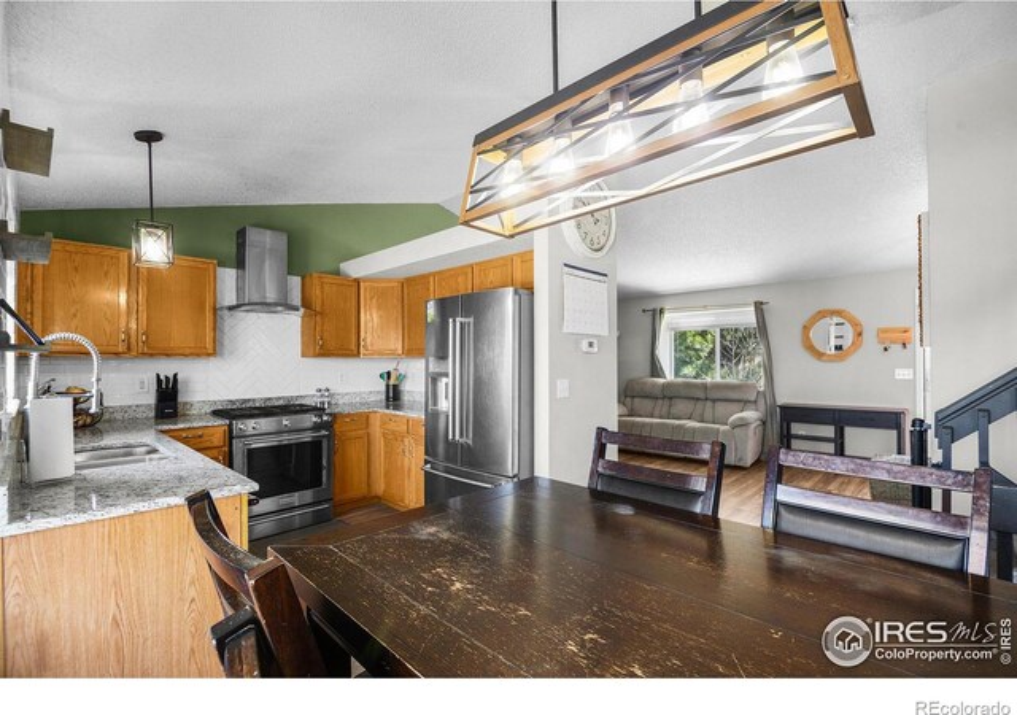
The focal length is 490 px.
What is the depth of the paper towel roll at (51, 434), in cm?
166.2
